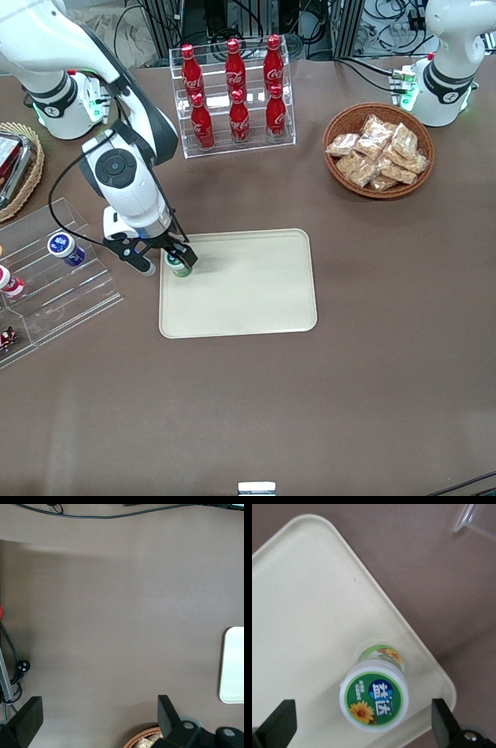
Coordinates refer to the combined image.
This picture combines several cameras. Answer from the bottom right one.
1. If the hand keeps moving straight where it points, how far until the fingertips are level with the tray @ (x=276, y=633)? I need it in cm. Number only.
11.5
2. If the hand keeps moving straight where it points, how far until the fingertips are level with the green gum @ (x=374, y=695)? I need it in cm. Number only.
1.6
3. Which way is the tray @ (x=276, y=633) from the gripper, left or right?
left
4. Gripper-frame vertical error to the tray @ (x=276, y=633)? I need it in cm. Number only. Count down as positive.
-2.5
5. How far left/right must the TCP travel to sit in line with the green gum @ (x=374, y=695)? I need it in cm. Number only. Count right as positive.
+0.5
